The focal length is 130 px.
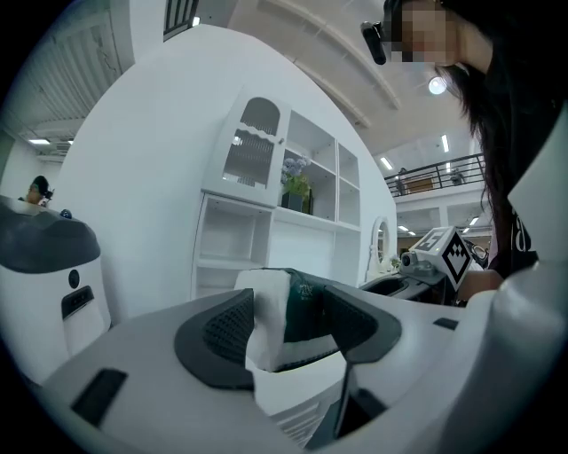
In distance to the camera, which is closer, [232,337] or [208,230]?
[232,337]

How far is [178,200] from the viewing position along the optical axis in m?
0.574

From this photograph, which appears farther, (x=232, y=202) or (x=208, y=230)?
(x=208, y=230)

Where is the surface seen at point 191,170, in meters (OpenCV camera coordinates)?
(-0.509, -0.297, 0.608)

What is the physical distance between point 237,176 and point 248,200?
108 mm

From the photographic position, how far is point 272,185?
1.810 feet

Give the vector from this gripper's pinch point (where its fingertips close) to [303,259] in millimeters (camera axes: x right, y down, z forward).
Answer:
(116, 188, 817)

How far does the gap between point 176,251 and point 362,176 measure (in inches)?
74.76

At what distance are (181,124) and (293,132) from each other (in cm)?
73.4

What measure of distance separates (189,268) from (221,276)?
29.3 centimetres

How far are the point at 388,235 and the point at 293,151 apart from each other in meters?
1.824

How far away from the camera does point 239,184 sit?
484mm

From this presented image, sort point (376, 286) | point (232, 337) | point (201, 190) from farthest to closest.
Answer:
point (201, 190) > point (376, 286) > point (232, 337)

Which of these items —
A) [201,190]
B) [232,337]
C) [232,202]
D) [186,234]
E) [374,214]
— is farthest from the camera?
[374,214]

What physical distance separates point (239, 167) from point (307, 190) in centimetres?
44.3

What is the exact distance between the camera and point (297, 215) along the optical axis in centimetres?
63.3

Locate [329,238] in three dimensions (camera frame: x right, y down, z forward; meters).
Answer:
(0.366, 0.113, 1.074)

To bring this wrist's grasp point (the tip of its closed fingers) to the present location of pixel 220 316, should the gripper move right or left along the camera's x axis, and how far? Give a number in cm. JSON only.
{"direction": "left", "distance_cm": 3.9}

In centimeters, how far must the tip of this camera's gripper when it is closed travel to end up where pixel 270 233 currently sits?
44.6

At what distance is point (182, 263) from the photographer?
1.839 feet

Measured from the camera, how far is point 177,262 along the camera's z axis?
54.8cm

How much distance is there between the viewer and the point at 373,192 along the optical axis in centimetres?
160.0

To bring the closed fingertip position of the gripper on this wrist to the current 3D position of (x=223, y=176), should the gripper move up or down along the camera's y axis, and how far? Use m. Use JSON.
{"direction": "up", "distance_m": 0.234}

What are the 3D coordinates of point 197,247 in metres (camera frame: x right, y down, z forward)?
(-0.303, 0.078, 0.410)

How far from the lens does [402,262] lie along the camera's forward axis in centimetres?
18.1

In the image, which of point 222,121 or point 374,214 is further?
point 374,214

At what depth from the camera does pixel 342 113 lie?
144.3cm
